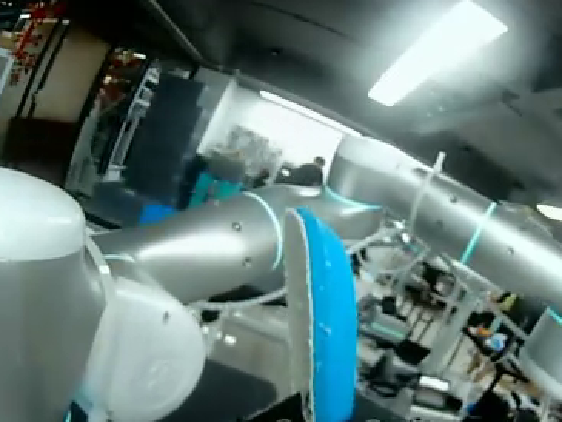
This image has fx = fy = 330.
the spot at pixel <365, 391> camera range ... 6.4ft.
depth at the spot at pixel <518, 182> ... 13.1ft.
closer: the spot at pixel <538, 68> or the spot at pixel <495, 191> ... The spot at pixel <538, 68>.
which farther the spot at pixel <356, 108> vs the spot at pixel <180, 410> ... The spot at pixel <356, 108>.
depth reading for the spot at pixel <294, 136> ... 15.6ft.
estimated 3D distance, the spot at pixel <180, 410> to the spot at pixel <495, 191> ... 17.4ft.
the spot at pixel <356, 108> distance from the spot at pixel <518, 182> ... 8.9ft.
